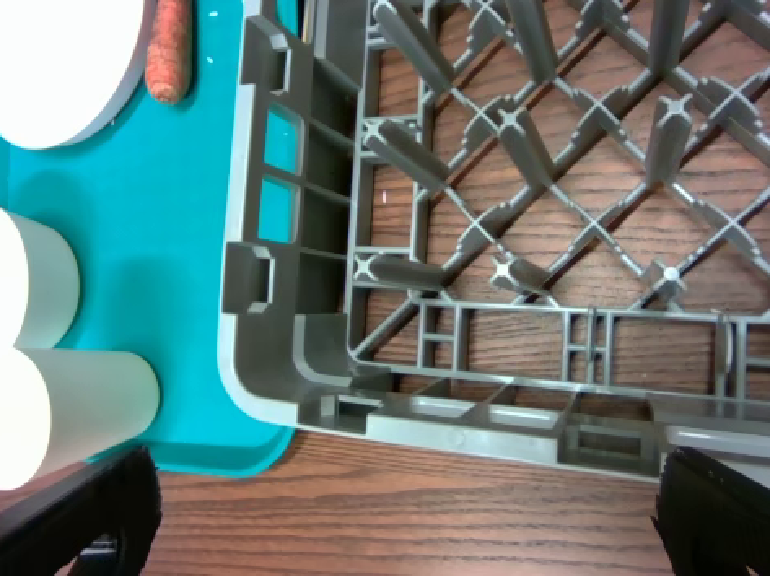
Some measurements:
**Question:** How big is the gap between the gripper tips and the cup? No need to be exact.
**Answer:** 10 inches

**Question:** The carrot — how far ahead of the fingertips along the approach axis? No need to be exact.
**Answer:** 12 inches

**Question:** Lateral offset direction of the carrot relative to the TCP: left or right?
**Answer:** Left

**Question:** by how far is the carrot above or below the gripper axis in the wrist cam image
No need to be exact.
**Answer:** 3 inches up

